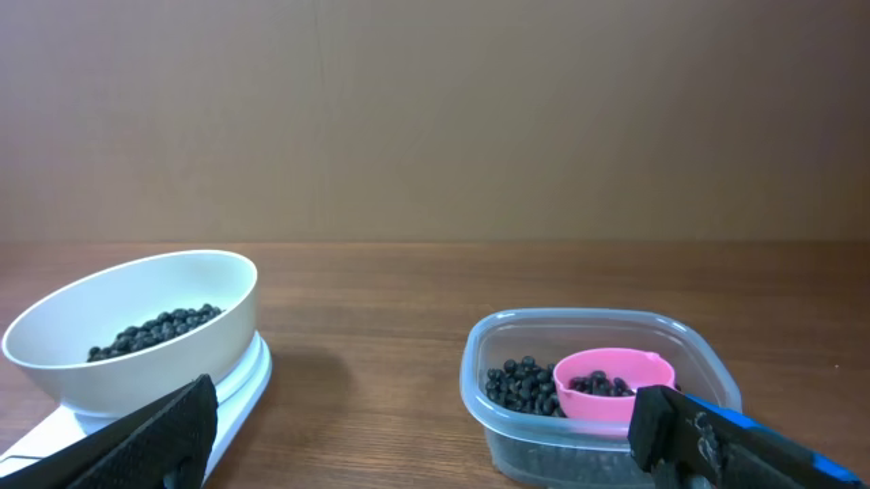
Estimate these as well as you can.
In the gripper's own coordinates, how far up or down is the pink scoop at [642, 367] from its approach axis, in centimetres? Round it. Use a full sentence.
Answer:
The TCP, moving up or down in the gripper's own frame to center on the pink scoop at [642, 367], needs to go 14 cm down.
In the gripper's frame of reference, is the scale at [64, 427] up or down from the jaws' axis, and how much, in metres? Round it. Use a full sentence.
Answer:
For the arm to point straight at the scale at [64, 427], its up/down shift in the gripper's frame is 0.19 m down.
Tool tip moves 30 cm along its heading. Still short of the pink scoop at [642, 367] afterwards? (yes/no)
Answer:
No
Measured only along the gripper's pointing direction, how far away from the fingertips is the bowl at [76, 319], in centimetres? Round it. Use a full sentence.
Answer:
The fingertips would draw even with the bowl at [76, 319] after a forward move of 22 cm.
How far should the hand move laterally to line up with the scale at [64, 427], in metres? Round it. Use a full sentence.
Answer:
The off-center distance of the scale at [64, 427] from the gripper centerline is 0.27 m to the left.
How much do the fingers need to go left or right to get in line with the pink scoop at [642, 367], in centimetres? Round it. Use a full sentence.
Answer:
The arm's lateral step to align the jaws with the pink scoop at [642, 367] is 15 cm to the right.
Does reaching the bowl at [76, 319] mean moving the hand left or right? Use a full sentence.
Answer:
With the gripper as reference, the bowl at [76, 319] sits to the left.
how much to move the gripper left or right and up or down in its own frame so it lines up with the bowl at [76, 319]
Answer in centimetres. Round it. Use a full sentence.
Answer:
The in-plane displacement from the gripper axis to the bowl at [76, 319] amounts to 29 cm to the left and 13 cm down.
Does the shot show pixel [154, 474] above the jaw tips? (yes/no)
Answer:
No.
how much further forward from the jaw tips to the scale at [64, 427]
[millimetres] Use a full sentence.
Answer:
Projected onto the approach axis, the distance from the fingertips to the scale at [64, 427] comes to 164 mm.
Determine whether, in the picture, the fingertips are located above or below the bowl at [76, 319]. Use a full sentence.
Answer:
In the picture, the fingertips are below the bowl at [76, 319].
